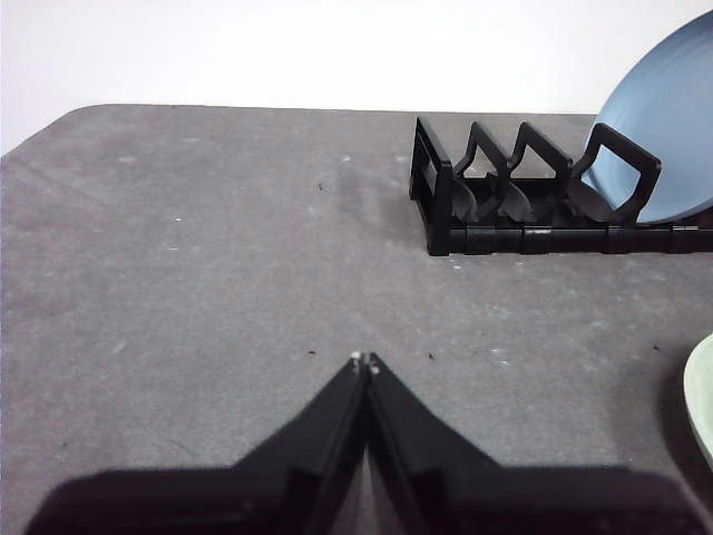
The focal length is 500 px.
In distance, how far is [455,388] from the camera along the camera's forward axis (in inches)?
11.32

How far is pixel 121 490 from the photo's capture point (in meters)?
0.054

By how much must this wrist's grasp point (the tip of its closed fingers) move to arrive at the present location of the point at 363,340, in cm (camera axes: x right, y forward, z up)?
(-0.1, 18.5, -1.8)

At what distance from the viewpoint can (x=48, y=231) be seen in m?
0.412

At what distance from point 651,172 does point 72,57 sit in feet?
2.331

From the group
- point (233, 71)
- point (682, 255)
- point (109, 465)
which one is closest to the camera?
point (109, 465)

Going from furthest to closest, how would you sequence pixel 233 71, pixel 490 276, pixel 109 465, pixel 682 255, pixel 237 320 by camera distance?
pixel 233 71 → pixel 682 255 → pixel 490 276 → pixel 237 320 → pixel 109 465

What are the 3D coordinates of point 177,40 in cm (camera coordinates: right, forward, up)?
(-25.2, 68.5, 30.7)

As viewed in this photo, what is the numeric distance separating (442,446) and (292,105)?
28.37 inches

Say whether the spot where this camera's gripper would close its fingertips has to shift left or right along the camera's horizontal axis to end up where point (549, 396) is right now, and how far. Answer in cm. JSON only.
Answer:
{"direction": "right", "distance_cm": 10.4}

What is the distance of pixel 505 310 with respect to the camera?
0.351 metres

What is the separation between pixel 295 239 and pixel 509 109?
19.50 inches

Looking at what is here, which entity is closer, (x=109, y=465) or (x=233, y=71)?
(x=109, y=465)

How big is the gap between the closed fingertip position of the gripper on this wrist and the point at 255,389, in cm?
16.4

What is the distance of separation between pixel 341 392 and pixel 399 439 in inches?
0.88

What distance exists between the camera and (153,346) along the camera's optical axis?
305 millimetres

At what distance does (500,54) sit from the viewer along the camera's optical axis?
0.725 metres

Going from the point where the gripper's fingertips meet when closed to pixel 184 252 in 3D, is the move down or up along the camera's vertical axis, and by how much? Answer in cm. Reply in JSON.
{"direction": "up", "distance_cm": 3.9}

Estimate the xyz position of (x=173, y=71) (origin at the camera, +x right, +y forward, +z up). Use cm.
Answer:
(-26.5, 70.5, 27.3)

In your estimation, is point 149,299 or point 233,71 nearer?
point 149,299

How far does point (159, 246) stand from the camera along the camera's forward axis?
39.9 cm

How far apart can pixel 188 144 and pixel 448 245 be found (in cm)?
35.4

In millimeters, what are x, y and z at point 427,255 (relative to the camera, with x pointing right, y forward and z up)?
(50, 407, 10)

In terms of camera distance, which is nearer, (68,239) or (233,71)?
(68,239)

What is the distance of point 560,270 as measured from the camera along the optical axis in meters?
0.398

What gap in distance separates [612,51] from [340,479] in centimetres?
81.3

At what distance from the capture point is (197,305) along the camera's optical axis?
33.9cm
